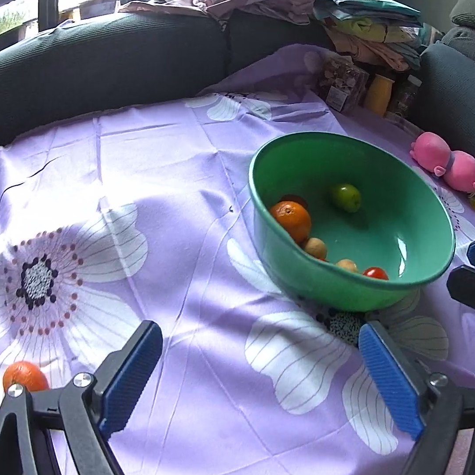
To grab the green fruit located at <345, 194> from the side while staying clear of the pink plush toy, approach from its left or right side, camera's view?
left
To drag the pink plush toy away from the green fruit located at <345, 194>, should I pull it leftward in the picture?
no
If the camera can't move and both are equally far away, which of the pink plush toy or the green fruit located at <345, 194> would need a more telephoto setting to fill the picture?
the green fruit
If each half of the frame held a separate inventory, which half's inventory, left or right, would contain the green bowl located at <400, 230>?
right
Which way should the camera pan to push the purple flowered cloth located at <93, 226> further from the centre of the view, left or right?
right
